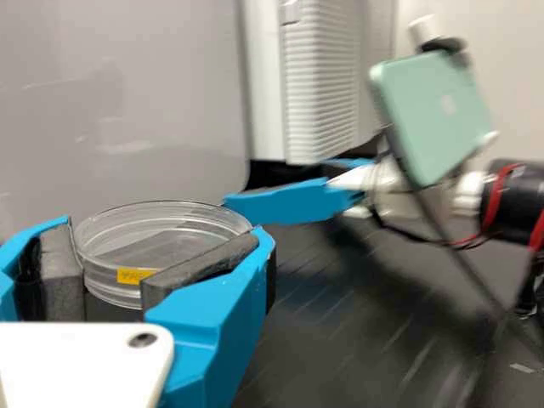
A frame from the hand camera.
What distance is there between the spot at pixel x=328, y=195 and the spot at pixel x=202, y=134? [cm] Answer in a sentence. The estimated distance from the spot at pixel x=202, y=134 to the spot at pixel x=328, y=195 is 16.3 cm.
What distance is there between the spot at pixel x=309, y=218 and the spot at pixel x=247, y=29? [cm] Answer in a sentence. The estimated distance from the spot at pixel x=247, y=29 to the spot at pixel x=309, y=218 is 23.6 cm.
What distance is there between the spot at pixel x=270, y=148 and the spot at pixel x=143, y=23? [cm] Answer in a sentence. The estimated distance from the spot at pixel x=143, y=23 to the spot at pixel x=270, y=148 is 19.3 cm.
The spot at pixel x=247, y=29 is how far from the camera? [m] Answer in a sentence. From the lens, the spot at pixel x=247, y=29 is about 0.424 m away.
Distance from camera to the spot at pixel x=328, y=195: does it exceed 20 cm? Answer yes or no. Yes.
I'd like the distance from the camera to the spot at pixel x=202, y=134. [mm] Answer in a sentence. In this image, the depth of the spot at pixel x=202, y=134 is roughly 402 mm.
